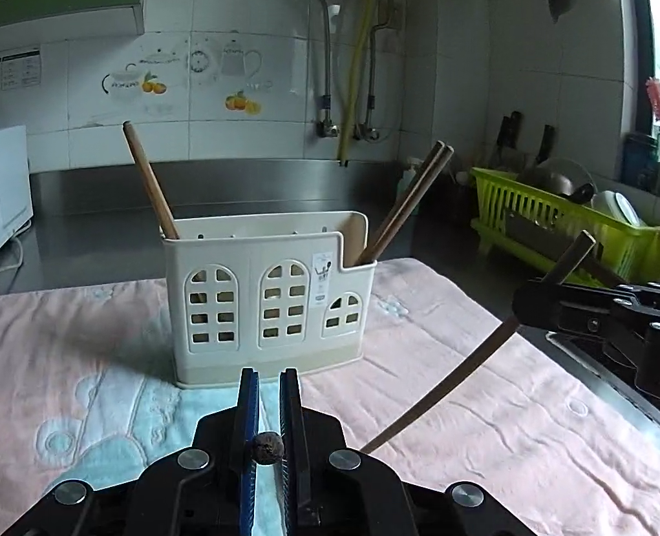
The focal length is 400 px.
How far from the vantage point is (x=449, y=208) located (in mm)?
1082

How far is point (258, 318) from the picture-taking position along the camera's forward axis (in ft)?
1.11

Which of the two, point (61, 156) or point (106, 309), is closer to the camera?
point (106, 309)

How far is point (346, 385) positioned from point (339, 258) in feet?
0.40

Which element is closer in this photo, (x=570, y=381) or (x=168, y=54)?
(x=570, y=381)

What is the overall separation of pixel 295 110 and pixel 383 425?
0.96m

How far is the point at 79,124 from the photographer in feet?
2.75

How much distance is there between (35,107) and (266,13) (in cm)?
67.3

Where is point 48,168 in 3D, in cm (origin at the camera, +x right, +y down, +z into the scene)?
(-73.1, -27.6, 83.9)

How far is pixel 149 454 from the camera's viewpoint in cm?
25.7

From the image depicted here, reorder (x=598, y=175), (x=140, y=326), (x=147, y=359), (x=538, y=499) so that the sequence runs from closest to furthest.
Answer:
(x=538, y=499) → (x=147, y=359) → (x=140, y=326) → (x=598, y=175)

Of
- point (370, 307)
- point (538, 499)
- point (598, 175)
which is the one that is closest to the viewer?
point (538, 499)

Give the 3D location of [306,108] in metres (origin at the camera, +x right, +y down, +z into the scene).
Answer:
(-0.057, -0.461, 1.087)

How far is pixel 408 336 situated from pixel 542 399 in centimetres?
17.8

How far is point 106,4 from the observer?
0.53 meters

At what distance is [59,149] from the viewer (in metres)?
0.83

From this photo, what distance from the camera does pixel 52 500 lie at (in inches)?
2.09

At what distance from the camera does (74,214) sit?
894mm

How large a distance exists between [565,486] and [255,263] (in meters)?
0.33

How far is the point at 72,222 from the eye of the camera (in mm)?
819

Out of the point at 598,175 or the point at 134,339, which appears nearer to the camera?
the point at 134,339

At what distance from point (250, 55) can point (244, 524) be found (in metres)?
1.11

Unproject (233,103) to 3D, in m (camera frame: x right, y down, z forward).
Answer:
(-0.250, -0.453, 0.998)
